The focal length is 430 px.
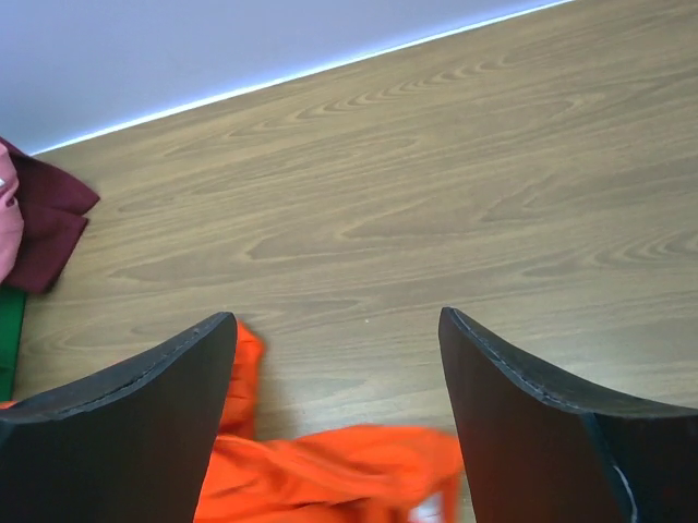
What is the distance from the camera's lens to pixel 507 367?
0.091 metres

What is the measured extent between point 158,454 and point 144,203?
0.515m

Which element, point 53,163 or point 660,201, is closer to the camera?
point 660,201

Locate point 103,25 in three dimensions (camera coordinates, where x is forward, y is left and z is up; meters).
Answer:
(0.477, 0.278, 0.268)

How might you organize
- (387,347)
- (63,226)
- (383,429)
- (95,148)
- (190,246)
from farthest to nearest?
1. (95,148)
2. (63,226)
3. (190,246)
4. (387,347)
5. (383,429)

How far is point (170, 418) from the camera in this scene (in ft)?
0.316

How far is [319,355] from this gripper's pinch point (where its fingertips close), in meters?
0.254

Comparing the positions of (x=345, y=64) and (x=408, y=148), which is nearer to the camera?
(x=408, y=148)

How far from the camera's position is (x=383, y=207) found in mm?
431

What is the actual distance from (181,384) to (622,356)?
328 mm

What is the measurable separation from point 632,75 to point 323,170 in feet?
1.026

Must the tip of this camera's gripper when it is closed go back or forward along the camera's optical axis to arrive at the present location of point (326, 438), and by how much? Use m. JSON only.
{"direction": "forward", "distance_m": 0.192}

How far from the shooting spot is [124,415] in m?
0.077

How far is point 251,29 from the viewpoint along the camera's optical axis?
19.27 inches

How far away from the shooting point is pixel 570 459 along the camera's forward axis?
6.1 cm

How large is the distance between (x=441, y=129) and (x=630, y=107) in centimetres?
17.2

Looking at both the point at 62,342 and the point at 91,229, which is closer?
the point at 62,342

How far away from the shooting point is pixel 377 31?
0.496 meters

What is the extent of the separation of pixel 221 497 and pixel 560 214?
0.363m

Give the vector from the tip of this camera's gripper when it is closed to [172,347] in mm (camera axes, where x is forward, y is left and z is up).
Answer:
(-43, 39, -1)

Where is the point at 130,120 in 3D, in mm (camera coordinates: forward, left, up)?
(612, 316, 206)

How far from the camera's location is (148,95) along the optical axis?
574 mm

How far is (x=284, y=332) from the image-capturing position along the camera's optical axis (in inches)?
16.24

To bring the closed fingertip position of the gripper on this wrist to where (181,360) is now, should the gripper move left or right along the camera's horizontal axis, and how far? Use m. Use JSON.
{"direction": "left", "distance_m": 0.035}

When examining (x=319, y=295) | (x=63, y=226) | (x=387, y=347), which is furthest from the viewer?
(x=63, y=226)

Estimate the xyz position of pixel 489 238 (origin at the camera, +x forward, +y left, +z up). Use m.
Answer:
(0.385, -0.123, 0.023)

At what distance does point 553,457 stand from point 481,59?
48.4 centimetres
